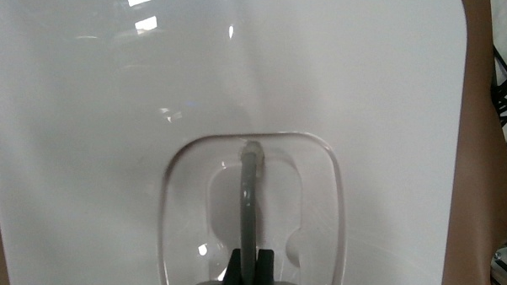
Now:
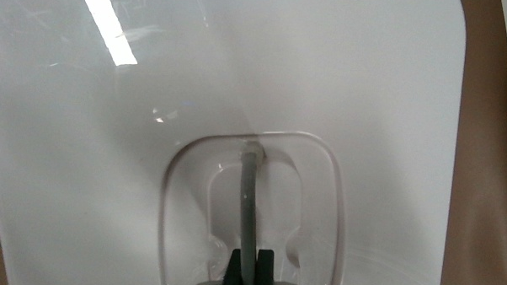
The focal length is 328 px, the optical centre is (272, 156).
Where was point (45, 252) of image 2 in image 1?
out of view
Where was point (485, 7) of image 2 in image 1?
out of view
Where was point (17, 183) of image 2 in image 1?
out of view
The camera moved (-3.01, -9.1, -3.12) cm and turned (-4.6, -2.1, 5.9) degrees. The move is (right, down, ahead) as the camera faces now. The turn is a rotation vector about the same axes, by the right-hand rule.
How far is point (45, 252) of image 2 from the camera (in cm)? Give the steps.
In image 1: out of view, so can't triangulate
Estimated depth ≈ 17.9 cm
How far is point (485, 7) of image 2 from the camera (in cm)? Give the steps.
In image 1: out of view, so can't triangulate
Estimated depth ≈ 42.0 cm
